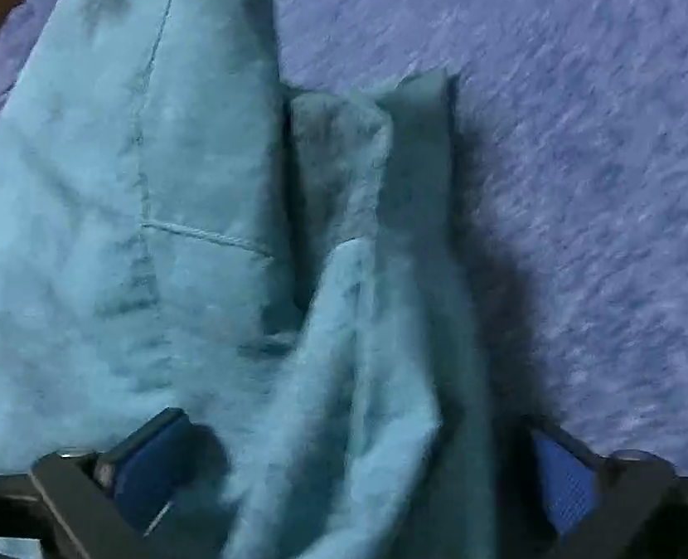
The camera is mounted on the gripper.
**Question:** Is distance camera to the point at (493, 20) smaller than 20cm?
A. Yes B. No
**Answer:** B. No

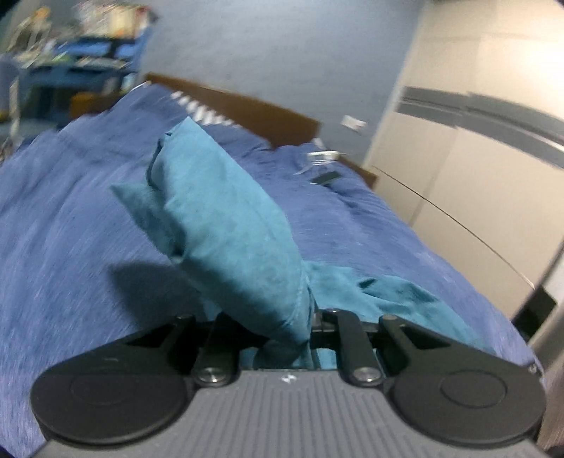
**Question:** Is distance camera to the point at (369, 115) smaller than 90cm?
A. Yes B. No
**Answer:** B. No

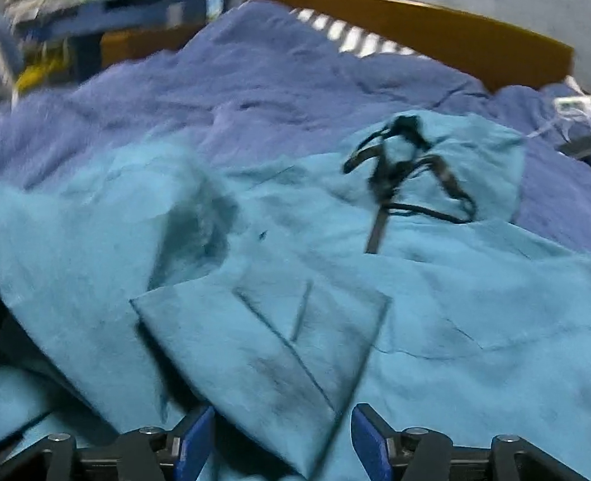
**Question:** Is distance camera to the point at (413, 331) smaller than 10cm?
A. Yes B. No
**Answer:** B. No

